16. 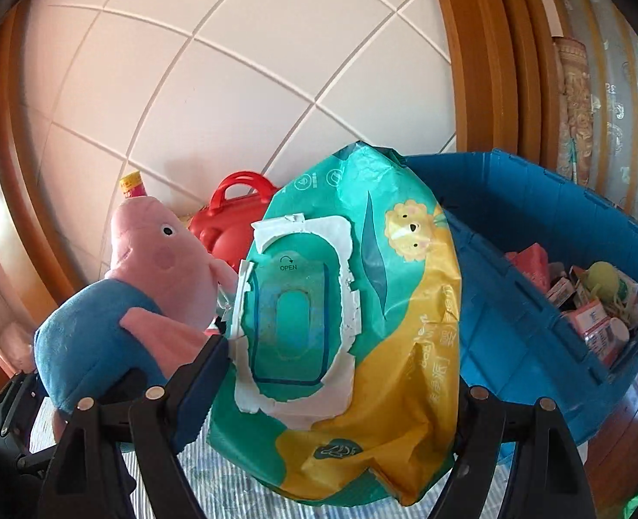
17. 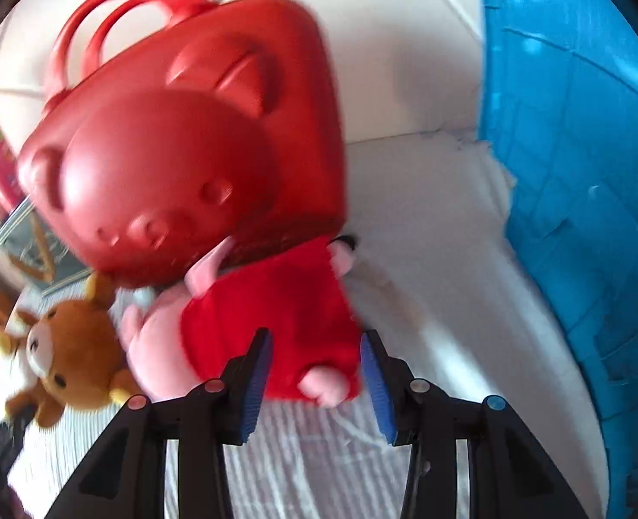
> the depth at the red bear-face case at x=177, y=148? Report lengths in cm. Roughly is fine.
14
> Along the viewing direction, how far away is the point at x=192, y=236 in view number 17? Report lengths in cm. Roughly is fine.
18
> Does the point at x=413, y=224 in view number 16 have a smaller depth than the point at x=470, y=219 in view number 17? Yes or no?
Yes.
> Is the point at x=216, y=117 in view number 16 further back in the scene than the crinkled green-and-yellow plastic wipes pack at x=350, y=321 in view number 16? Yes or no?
Yes.
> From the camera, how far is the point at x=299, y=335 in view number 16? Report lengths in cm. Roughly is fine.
10
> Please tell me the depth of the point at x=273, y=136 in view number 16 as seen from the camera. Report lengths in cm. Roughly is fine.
69
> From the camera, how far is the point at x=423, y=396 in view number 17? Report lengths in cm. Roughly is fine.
7
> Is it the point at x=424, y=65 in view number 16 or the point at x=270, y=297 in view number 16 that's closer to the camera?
point at x=270, y=297 in view number 16
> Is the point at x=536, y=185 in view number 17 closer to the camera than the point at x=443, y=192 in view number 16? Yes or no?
Yes.
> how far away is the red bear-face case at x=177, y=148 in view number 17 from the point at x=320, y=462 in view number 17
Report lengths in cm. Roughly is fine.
23
